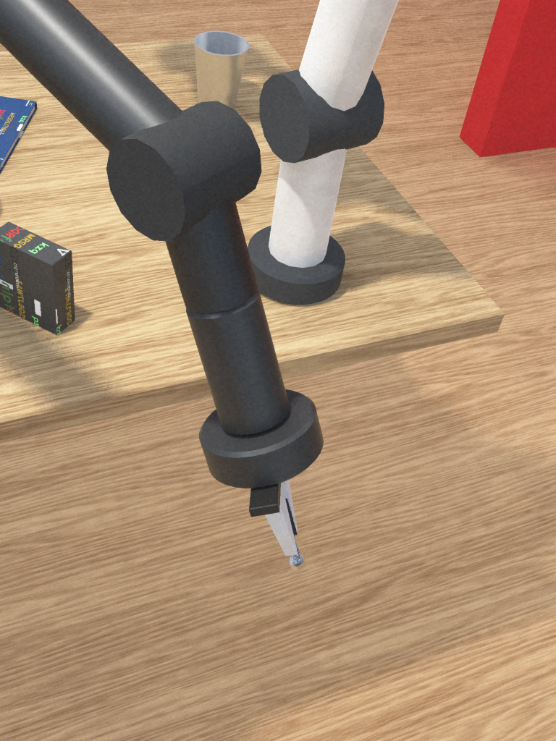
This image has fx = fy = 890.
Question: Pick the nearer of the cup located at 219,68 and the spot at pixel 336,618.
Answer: the cup located at 219,68

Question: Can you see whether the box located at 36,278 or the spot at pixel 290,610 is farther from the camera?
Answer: the spot at pixel 290,610

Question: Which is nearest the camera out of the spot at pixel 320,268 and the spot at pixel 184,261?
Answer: the spot at pixel 184,261

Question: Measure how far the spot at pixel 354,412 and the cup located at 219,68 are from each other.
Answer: 99 centimetres

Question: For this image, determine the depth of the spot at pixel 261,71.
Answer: 129 centimetres

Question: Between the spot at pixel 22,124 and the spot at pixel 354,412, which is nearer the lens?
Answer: the spot at pixel 22,124

